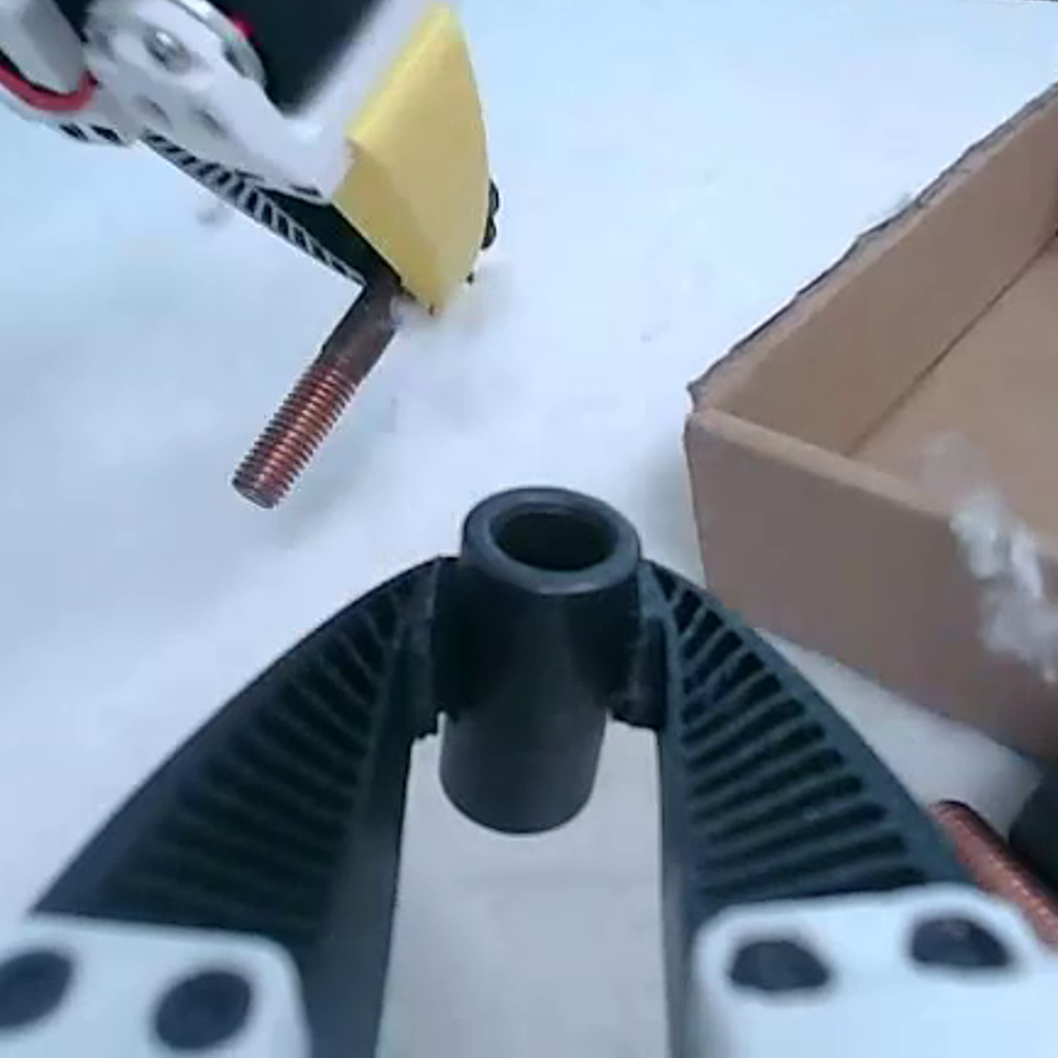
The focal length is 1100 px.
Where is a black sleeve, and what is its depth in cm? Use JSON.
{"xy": [531, 729], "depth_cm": 11.9}
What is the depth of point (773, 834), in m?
0.090
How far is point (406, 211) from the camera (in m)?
0.170
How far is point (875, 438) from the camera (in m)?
0.223
